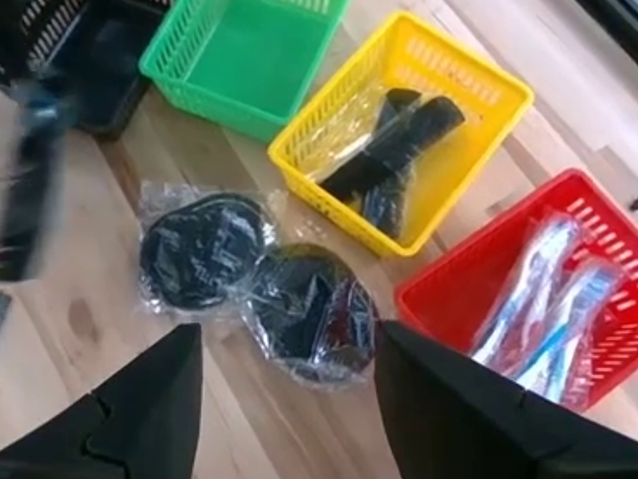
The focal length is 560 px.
viewer distance to the point at (529, 268) (inches) ... 14
the point at (600, 131) distance from lens (inches) ... 18
true distance the point at (529, 268) to the point at (600, 131) (inches) ... 6
3D distance between the point at (255, 165) and the point at (137, 474) (inches) ... 15
larger camera distance the point at (234, 360) or the point at (137, 474) ... point at (234, 360)
sensor-to-point at (562, 94) distance (inches) ... 18
spatial distance the point at (352, 6) to the point at (562, 94) (inches) ... 7
